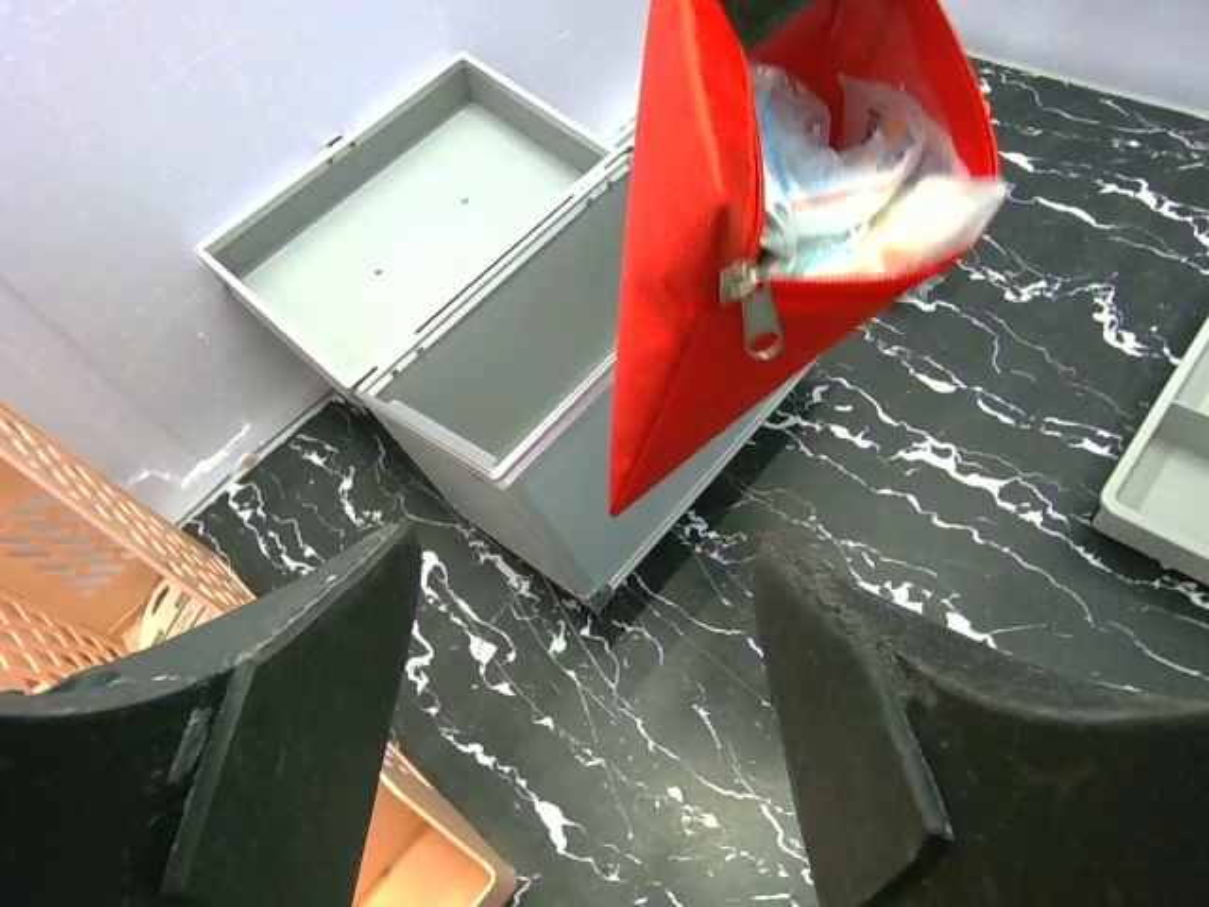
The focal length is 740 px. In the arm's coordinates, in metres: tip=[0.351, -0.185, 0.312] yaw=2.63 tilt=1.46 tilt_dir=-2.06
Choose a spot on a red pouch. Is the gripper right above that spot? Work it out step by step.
Red pouch: at (690, 376)
Spot straight below the gripper: (684, 802)
Error right in the image ~ 0.024 m
Error up in the image ~ 0.059 m
Image right, in the arm's axes = (cos(yaw), sin(yaw)) = (cos(2.63), sin(2.63)) = (-0.872, 0.490)
Image up, in the arm's axes = (-sin(yaw), cos(yaw)) = (-0.490, -0.872)
Move = error right * image right + error up * image up = 0.024 * (-0.872, 0.490) + 0.059 * (-0.490, -0.872) = (-0.050, -0.040) m
New position = tip + move = (0.351, -0.185) + (-0.050, -0.040) = (0.301, -0.225) m
Distance to move = sqrt((-0.050)**2 + (-0.040)**2) = 0.064 m
Lined up (within 0.02 m)? 0.064 >= 0.02, so no
